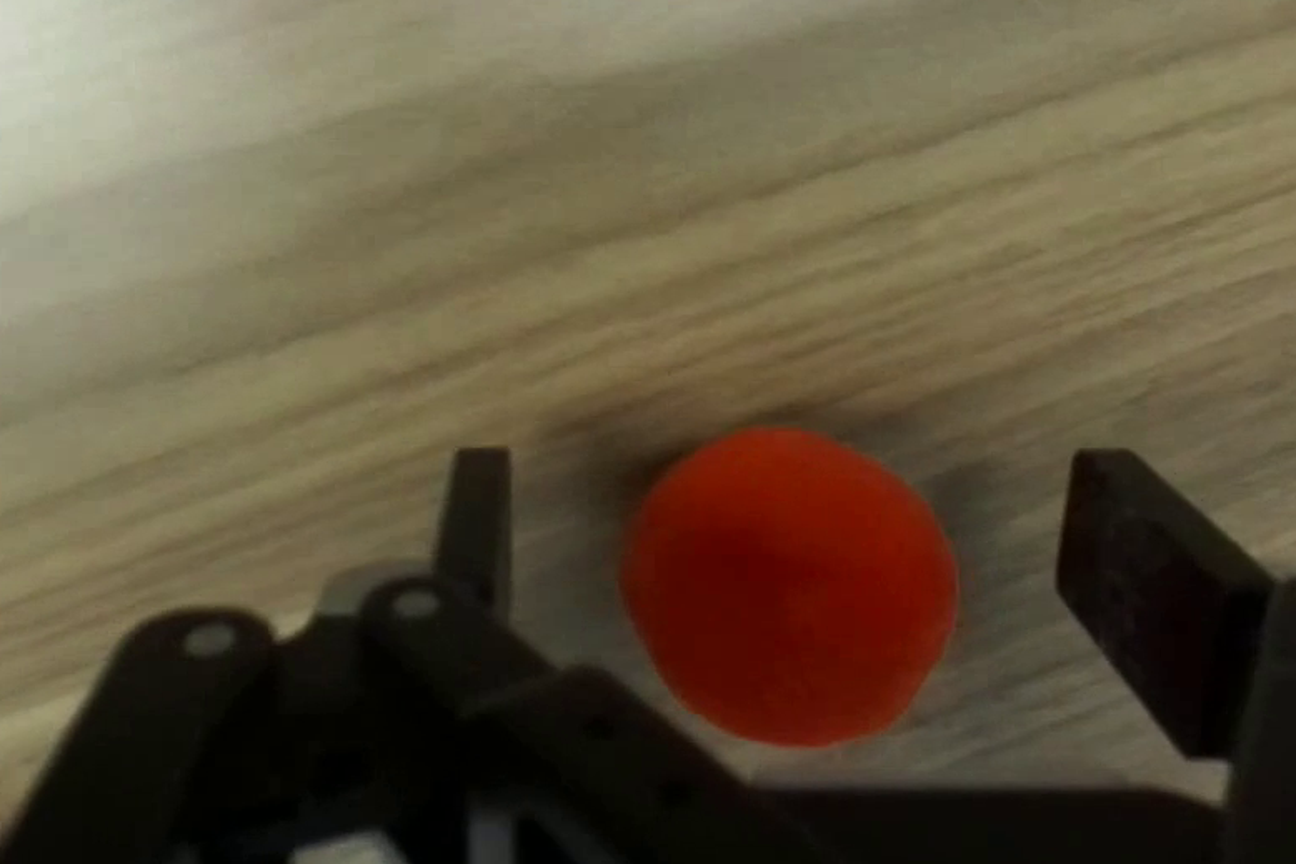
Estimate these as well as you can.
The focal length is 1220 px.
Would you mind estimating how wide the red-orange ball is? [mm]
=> Looks like 43 mm.
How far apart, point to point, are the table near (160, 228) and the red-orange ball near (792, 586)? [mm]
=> About 103 mm, straight-line.
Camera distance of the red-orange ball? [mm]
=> It's about 148 mm away.
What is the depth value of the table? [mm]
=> Looks like 179 mm.
